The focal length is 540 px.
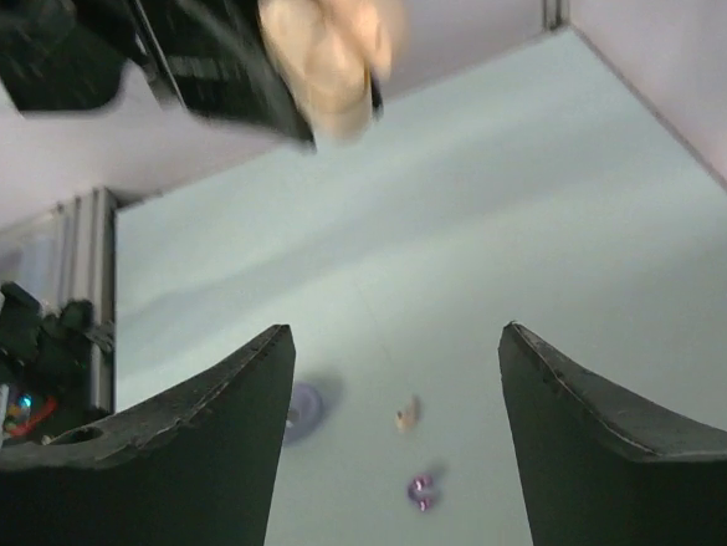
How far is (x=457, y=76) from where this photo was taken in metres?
0.75

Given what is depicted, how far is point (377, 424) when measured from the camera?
514 millimetres

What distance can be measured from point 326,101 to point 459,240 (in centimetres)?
44.9

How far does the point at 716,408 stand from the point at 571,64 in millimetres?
482

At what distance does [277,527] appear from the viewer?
0.49m

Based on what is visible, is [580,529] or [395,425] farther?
[395,425]

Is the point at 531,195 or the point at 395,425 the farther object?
the point at 531,195

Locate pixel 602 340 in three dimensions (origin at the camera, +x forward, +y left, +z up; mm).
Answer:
(493, -227, -64)

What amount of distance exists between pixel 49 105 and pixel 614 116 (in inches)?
23.27

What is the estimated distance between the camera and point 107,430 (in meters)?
0.08

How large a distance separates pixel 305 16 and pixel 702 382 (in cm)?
45.7

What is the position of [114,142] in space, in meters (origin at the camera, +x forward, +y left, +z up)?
(0.792, 0.357, 0.188)

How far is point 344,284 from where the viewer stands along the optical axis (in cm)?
61.2

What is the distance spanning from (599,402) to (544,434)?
0.068 feet

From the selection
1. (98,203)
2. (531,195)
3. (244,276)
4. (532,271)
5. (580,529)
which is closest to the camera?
(580,529)

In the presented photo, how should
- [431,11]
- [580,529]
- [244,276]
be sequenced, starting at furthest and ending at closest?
[431,11] → [244,276] → [580,529]

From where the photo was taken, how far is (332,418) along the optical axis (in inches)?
20.85

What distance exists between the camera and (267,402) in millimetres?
121

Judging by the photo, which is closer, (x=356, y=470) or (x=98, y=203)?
(x=356, y=470)

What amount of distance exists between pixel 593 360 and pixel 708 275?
0.474ft

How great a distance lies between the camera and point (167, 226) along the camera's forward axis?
0.75m

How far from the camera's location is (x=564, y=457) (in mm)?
91

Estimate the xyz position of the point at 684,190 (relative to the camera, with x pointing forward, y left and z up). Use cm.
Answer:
(55.2, -34.6, 8.9)
